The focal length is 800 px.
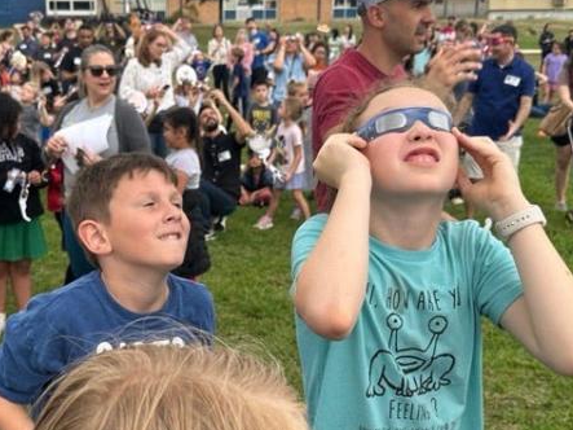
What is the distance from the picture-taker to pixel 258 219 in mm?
9658

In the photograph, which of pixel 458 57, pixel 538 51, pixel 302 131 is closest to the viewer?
pixel 458 57

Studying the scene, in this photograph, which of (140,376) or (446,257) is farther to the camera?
(446,257)

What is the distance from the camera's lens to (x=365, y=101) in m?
2.09

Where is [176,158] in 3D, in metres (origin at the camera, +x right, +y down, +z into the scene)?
(-0.95, -0.48, 6.92)

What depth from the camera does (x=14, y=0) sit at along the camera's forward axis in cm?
5143

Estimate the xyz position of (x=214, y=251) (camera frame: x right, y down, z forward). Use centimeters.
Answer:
(-75, 38, 821)

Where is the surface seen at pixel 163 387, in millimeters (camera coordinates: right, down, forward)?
(-163, 230, 1048)

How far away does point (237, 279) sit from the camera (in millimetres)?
7386

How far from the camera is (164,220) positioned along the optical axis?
225cm

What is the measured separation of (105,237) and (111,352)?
112 centimetres

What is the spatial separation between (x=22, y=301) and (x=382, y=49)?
12.1 ft

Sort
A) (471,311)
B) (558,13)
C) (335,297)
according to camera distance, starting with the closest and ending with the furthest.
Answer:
1. (335,297)
2. (471,311)
3. (558,13)

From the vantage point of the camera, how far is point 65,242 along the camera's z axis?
190 inches

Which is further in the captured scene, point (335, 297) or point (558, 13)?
point (558, 13)

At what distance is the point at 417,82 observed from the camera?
216 cm

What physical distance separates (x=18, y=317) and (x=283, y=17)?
7263 cm

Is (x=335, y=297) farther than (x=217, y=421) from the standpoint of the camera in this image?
Yes

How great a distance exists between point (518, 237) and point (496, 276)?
0.15m

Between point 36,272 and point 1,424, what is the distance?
5.68 metres

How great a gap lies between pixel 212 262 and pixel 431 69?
5526 millimetres

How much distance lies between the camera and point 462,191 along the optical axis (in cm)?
218

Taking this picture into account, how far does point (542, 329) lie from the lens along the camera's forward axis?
6.12 feet
